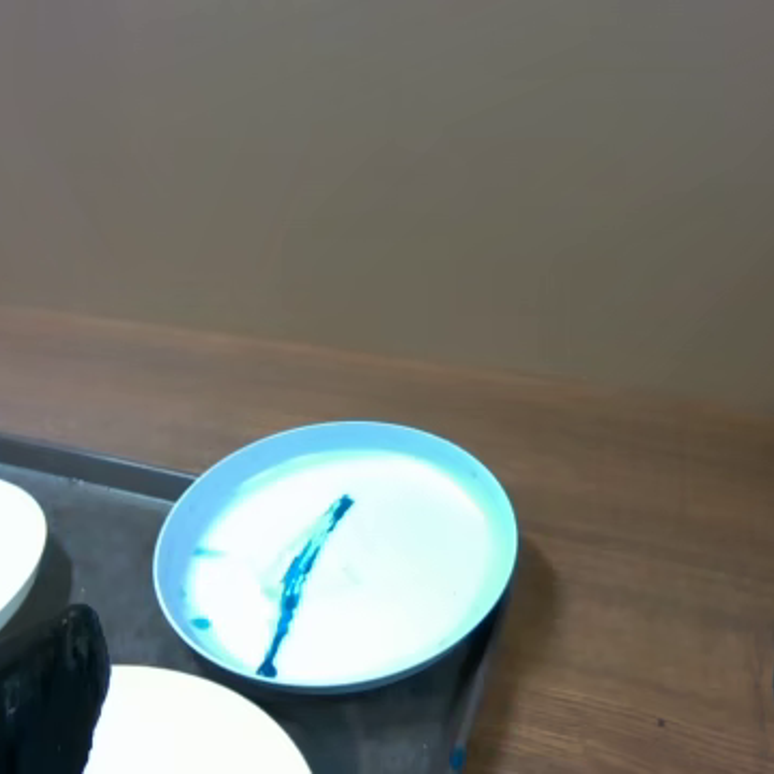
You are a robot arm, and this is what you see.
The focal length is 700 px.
If the hand keeps moving straight where it points, how far until the fingertips are level with the pale blue plate seen at (336, 553)?
Answer: 8.9 in
Left or right: where is the pale blue plate seen at (336, 553) relative to the jaws?
Answer: left
